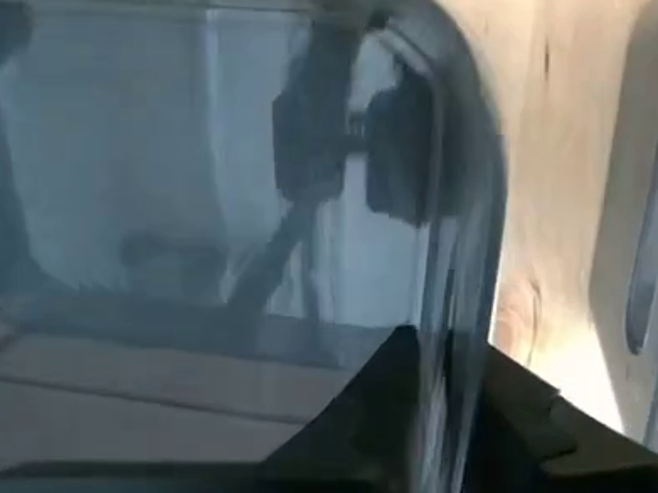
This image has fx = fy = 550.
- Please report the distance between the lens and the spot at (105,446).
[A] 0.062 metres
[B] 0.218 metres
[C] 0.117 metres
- B
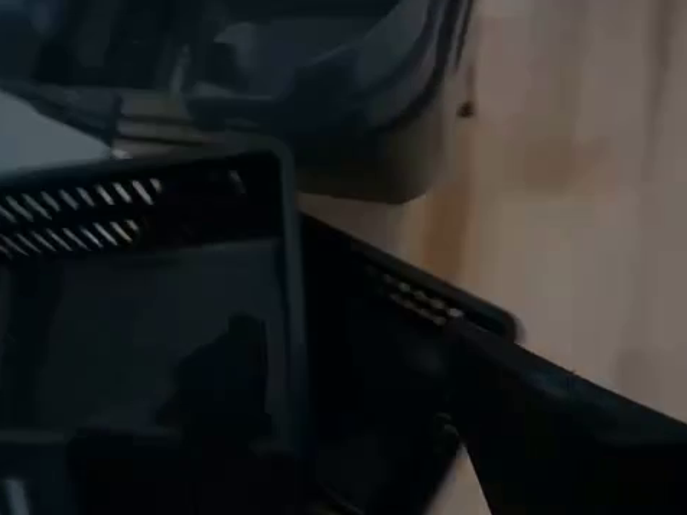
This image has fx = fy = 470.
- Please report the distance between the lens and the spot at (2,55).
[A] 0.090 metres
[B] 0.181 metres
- B
